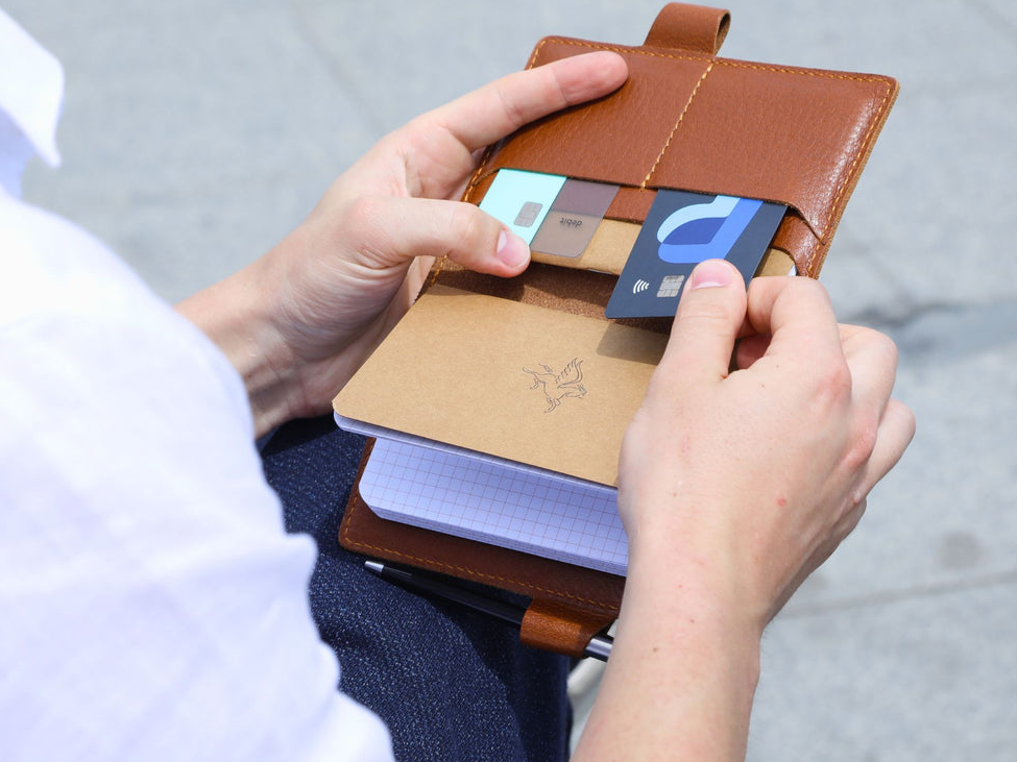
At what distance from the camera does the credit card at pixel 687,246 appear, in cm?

about 58.7 centimetres

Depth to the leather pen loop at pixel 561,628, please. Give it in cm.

about 57.9 centimetres

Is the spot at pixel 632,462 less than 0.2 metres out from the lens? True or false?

false

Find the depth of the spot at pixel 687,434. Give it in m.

about 0.515 metres

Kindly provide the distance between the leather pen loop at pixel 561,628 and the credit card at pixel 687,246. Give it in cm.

about 11.9 centimetres

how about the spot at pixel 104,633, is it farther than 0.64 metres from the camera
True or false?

false

